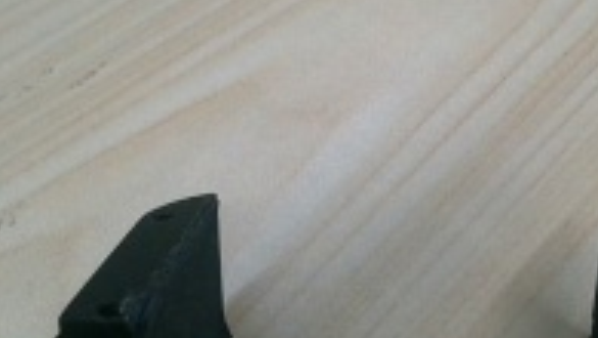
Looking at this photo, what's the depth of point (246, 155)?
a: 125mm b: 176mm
a: 125mm
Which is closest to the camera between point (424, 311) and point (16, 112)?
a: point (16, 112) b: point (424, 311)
b: point (424, 311)
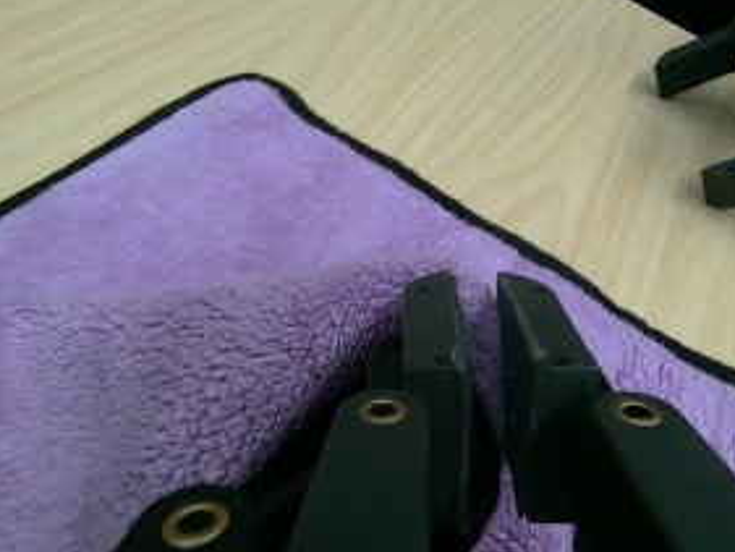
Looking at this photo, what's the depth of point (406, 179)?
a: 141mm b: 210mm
b: 210mm
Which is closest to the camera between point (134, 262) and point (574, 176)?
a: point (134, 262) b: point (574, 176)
a: point (134, 262)
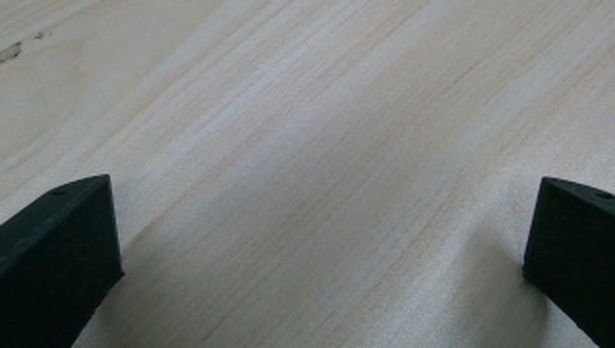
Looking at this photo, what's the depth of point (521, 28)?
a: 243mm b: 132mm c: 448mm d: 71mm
b: 132mm
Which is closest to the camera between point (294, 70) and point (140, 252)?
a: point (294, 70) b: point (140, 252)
b: point (140, 252)
